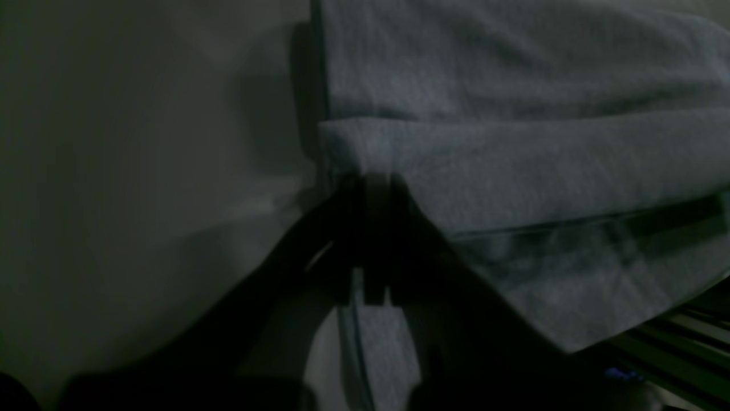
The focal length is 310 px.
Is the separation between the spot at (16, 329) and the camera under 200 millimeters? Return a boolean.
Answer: True
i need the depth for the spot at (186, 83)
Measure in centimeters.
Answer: 12.3 centimeters
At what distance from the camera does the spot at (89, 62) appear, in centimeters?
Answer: 11.4 centimeters
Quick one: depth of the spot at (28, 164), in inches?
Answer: 4.4 inches
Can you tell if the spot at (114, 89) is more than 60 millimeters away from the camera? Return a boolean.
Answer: True
